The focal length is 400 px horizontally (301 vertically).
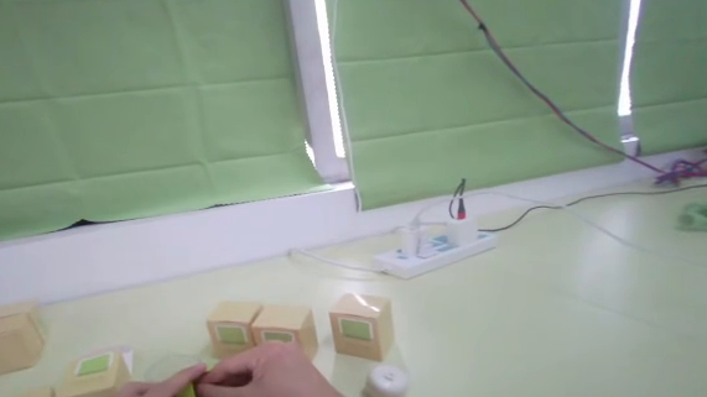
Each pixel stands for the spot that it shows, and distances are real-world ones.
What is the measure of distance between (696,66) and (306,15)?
93.0 cm

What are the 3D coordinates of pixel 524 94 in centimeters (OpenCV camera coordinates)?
(34.3, -28.4, 96.8)

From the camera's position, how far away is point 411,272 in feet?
2.030

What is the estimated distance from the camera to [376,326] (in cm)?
40.1

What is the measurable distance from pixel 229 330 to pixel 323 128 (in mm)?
584

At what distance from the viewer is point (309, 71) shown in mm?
812

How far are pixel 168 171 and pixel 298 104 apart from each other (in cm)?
32.0

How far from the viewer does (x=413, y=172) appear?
0.849 m

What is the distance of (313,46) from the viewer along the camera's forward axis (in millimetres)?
805

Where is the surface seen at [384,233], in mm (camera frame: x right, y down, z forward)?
(58, 95, 850)

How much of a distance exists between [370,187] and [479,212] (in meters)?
0.202

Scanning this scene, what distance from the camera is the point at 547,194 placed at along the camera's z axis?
957mm

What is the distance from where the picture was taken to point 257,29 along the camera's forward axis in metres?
0.765

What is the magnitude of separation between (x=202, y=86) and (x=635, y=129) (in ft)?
3.493

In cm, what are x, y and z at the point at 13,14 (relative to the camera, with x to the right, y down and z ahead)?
(-54.9, -40.1, 58.2)

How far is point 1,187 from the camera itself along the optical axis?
2.125 ft

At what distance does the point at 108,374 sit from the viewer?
32.9 centimetres
